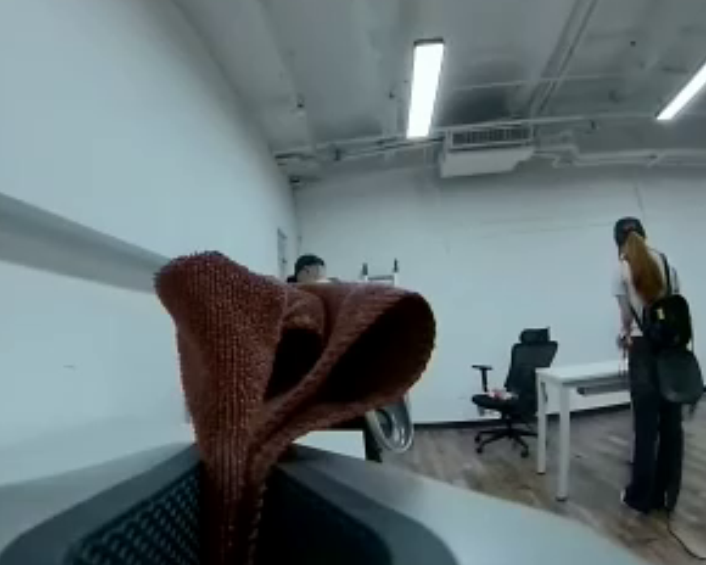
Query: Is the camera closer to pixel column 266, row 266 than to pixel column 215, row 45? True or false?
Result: false
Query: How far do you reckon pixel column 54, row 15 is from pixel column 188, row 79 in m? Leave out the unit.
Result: 1.09
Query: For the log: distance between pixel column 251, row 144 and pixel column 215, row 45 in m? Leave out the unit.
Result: 0.92
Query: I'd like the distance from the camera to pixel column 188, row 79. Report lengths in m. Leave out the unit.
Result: 1.88
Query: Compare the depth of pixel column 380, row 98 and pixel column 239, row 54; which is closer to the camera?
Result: pixel column 239, row 54
